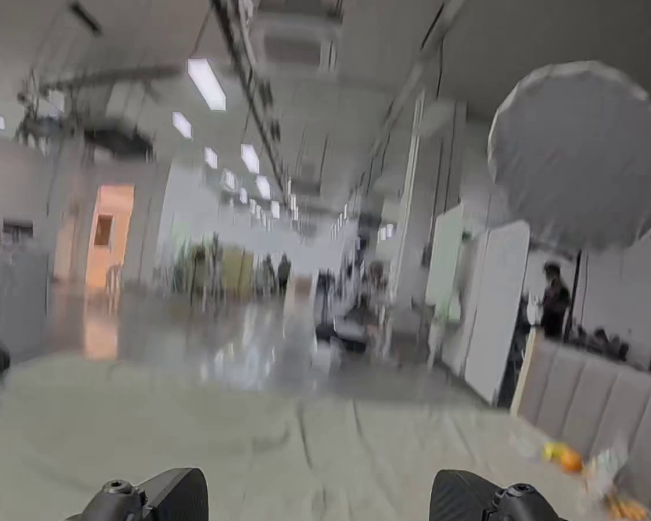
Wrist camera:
Of the two, the spot at (464, 374) and the spot at (246, 174), the one nearest the camera is the spot at (464, 374).
Of the two, the spot at (39, 395) and the spot at (407, 213), the one nearest the camera is the spot at (39, 395).
Of the two, the spot at (112, 232) and the spot at (260, 401), the one nearest the camera is the spot at (260, 401).
As far as I can tell, the spot at (299, 409) is 1.07 m from the camera.
